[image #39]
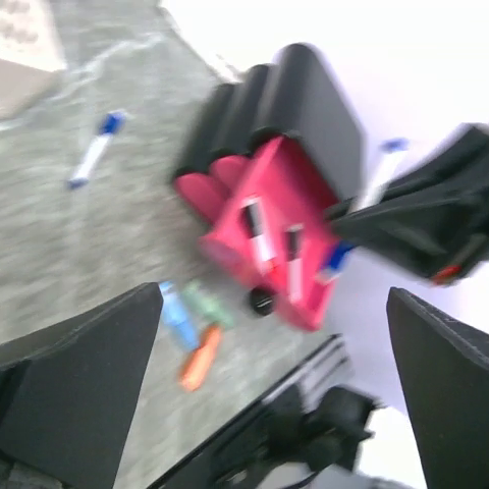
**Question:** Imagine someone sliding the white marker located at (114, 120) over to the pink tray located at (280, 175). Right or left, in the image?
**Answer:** right

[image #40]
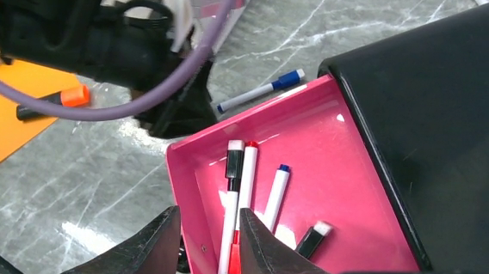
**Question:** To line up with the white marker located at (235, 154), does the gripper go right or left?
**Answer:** right

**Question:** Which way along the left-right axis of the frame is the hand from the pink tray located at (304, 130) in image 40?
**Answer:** left

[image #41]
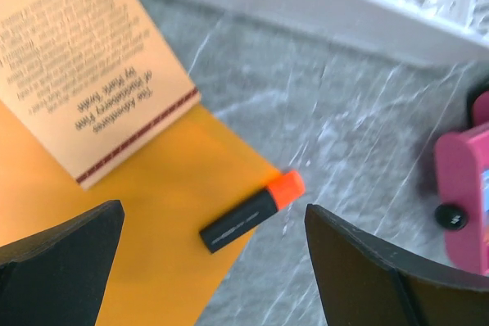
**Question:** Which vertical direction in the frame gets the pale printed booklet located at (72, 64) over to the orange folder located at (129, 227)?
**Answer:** down

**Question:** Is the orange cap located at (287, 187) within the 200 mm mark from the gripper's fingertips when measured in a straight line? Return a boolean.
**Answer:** true

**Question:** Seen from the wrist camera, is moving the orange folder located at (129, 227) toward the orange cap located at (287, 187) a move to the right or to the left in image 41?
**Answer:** right

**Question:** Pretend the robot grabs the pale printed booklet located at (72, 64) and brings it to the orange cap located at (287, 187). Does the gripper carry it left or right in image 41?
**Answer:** right

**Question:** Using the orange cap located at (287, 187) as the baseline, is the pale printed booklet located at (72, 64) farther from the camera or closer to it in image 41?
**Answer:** closer

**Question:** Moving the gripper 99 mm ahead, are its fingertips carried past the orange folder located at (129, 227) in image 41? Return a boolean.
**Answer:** true

